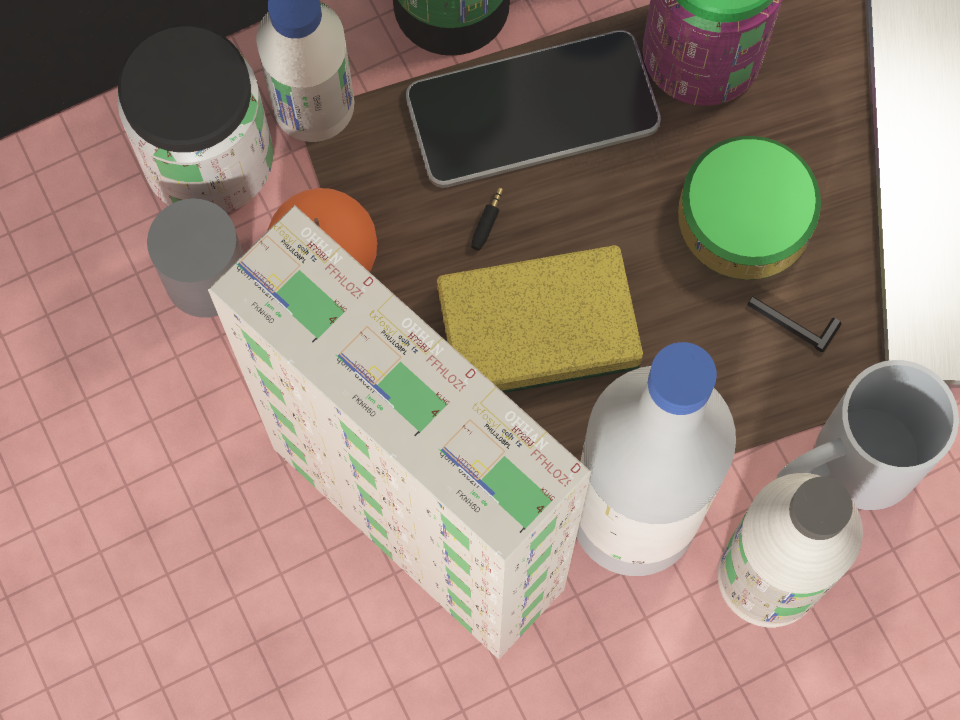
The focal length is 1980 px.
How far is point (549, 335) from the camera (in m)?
1.195
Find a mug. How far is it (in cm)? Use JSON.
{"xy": [889, 429], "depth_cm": 120.0}
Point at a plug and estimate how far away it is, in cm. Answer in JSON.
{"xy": [486, 222], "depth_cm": 123.3}
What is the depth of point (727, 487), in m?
1.195
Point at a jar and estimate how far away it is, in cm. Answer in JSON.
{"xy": [195, 117], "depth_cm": 114.1}
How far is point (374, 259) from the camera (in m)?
1.205
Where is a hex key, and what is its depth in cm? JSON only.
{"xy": [797, 328], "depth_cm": 121.6}
